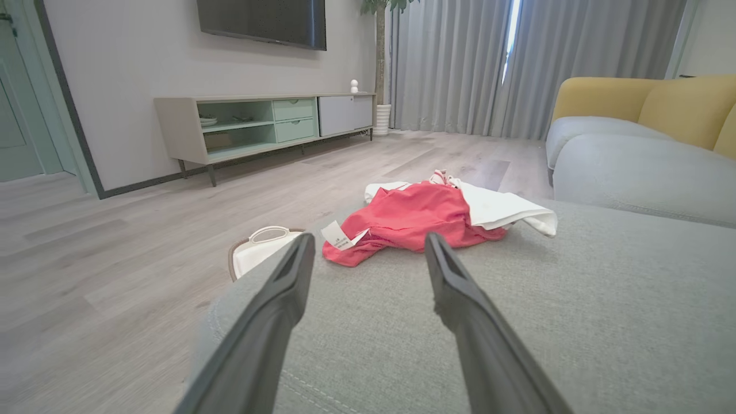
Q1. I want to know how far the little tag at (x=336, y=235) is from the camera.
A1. It's about 0.304 m away.

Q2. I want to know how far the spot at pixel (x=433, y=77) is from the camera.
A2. It's about 3.602 m away.

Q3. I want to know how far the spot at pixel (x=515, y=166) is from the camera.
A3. It's about 2.141 m away.

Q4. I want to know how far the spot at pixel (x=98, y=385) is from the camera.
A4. It's about 0.577 m away.

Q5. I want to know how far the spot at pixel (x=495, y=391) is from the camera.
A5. It's about 0.058 m away.

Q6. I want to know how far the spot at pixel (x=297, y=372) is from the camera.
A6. It's about 0.218 m away.

